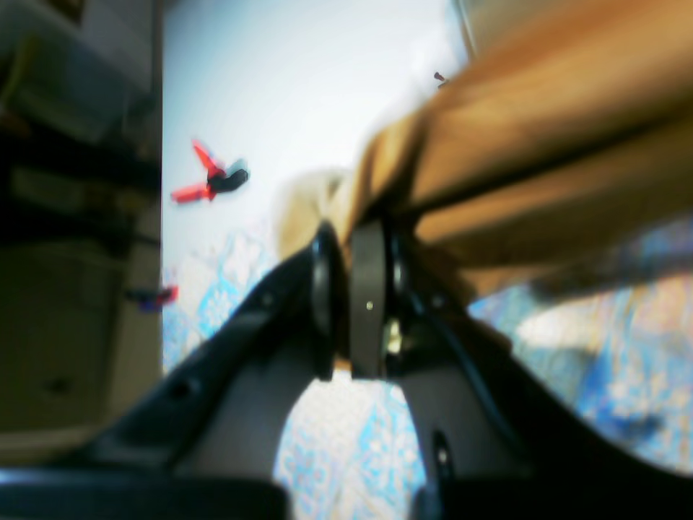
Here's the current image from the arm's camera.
point (x=123, y=152) distance from viewpoint (feet): 7.1
point (x=559, y=305) camera distance (feet): 1.2
point (x=123, y=66) behind point (x=216, y=269) (depth) (feet): 6.3
